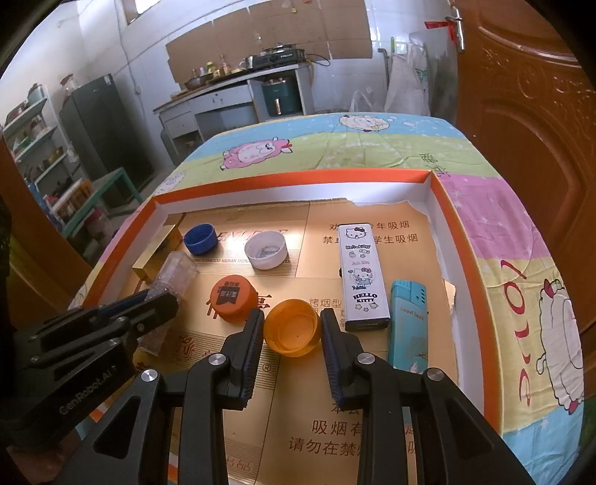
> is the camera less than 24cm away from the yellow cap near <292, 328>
yes
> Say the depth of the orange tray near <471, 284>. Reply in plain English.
From the lens, the orange tray near <471, 284> is about 10cm away.
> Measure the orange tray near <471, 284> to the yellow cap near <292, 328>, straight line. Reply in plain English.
The vector from the orange tray near <471, 284> to the yellow cap near <292, 328> has a length of 11cm.
